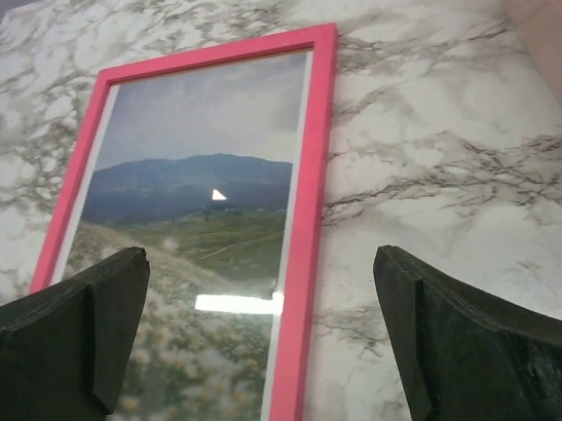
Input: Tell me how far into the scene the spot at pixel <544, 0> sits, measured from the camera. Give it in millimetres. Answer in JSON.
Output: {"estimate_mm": 265}
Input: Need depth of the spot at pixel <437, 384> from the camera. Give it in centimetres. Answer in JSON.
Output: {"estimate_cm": 9.6}
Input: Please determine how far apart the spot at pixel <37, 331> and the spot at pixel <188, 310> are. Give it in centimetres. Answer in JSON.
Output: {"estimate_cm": 31.3}
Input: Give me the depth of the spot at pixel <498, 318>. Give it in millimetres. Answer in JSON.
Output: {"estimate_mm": 80}
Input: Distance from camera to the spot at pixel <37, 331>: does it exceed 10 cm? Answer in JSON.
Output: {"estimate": false}
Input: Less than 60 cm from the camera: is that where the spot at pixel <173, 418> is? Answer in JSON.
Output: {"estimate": true}
